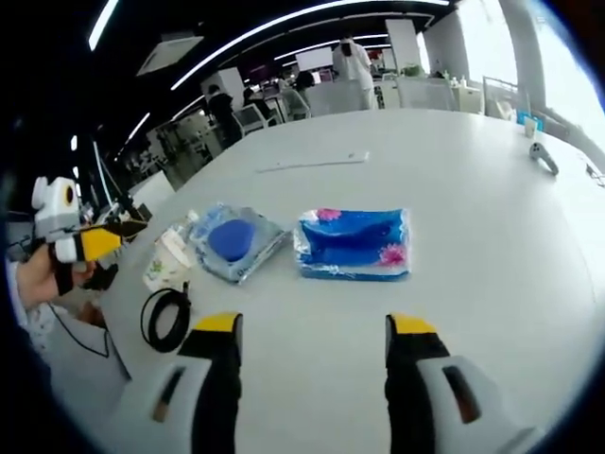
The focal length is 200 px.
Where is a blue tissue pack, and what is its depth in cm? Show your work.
Position in the image: (338, 243)
Opposite edges: (294, 243), (408, 245)
Apparent size = √((408 - 294)² + (245 - 243)²) = 114 px
Real size ≈ 13.8 cm
Depth = focal length · real size / apparent size = 200 · 13.8 / 114 = 24.2 cm
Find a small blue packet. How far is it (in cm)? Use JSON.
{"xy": [233, 260], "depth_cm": 28.1}
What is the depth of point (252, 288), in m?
0.241
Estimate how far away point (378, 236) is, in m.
0.223
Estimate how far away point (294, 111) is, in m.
2.369
